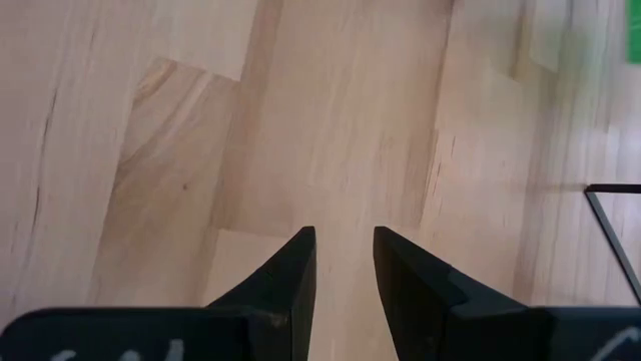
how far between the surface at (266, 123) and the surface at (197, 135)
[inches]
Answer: Roughly 1.5 in.
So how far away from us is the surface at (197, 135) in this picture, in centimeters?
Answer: It's about 16.6 cm away.
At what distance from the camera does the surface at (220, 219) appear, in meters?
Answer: I'd say 0.171 m.
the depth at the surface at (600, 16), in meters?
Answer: Looks like 0.323 m.
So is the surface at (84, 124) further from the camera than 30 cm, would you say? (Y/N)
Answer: N
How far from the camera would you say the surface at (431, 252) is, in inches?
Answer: The camera is 9.1 in from the surface at (431, 252).
